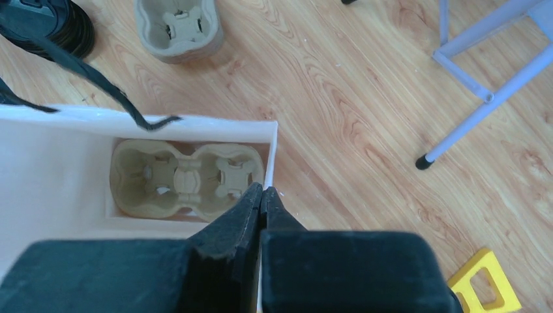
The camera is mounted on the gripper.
The remaining forward travel before the fingers are even with the brown pulp cup tray located at (186, 179) is 13.1 cm.
Relative to the jaws, the side-to-side position of the brown pulp cup tray located at (186, 179) is 11.1 cm to the left.
